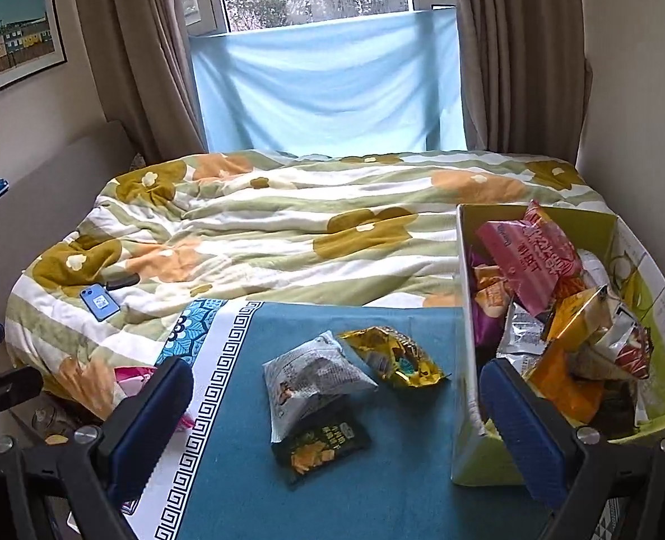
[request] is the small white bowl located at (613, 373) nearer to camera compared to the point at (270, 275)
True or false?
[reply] Small white bowl not visible.
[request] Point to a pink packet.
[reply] (131, 377)
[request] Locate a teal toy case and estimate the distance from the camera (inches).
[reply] Not in the image.
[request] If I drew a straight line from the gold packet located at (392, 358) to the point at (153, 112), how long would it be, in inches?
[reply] 57.7 in.
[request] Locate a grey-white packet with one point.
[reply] (311, 383)
